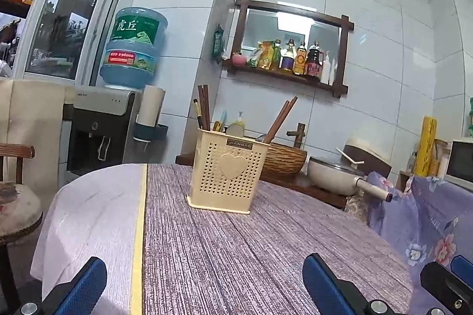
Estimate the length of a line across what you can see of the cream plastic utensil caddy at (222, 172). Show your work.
True span ≈ 13.5 cm
Endpoints: (193, 167), (258, 179)
Span in the image = √((258 - 193)² + (179 - 167)²) = 66 px
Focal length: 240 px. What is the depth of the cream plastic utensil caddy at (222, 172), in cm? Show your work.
Distance from the camera = focal length · true span / span in the image = 240 · 13.5 / 66 = 49.1 cm
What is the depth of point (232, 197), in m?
0.49
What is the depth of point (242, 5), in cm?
122.3
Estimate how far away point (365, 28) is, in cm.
104.7
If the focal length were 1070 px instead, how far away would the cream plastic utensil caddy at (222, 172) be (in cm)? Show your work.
Distance from the camera = focal length · true span / span in the image = 1070 · 13.5 / 66 = 218.9 cm
